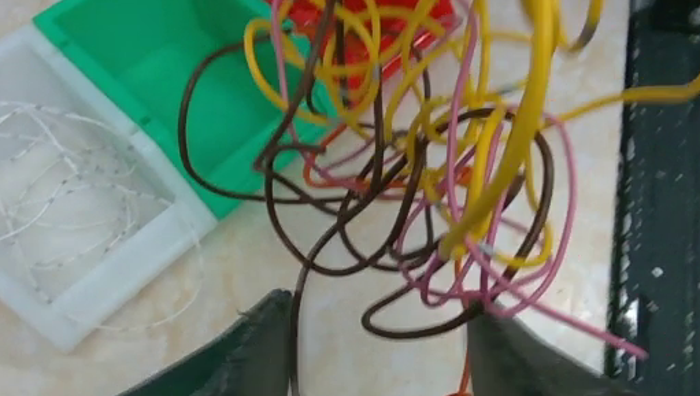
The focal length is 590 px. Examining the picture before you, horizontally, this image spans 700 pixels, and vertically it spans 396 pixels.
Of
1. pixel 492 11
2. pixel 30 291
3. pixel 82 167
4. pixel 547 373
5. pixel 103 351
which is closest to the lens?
pixel 547 373

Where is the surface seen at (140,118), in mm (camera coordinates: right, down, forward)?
(-127, -48, 369)

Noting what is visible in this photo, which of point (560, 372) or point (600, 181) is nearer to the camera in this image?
point (560, 372)

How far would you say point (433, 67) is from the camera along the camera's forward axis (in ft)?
1.560

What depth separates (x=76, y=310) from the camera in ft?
1.163

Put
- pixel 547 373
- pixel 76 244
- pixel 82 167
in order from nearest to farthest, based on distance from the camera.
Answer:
pixel 547 373
pixel 76 244
pixel 82 167

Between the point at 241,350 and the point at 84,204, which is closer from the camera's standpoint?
the point at 241,350

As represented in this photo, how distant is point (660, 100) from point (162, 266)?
1.261ft

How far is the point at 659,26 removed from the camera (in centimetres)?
48.4

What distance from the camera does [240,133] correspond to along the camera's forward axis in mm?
453

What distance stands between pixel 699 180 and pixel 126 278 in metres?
0.398

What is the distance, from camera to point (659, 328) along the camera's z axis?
1.207ft

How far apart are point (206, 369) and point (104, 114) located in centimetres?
31.8

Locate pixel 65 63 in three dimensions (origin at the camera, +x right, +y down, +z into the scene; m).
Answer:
(-0.183, -0.086, 0.395)

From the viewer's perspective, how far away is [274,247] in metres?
0.411

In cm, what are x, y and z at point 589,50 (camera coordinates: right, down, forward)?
(19.6, -12.1, 48.1)

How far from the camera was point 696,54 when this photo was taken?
471 millimetres

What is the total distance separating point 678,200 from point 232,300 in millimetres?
320

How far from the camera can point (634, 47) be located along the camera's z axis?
1.575ft

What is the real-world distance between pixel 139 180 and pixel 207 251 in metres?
0.075

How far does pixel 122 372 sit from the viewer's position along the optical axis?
0.374 metres

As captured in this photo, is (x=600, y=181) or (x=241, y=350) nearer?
(x=241, y=350)

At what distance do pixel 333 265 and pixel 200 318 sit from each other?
94 millimetres
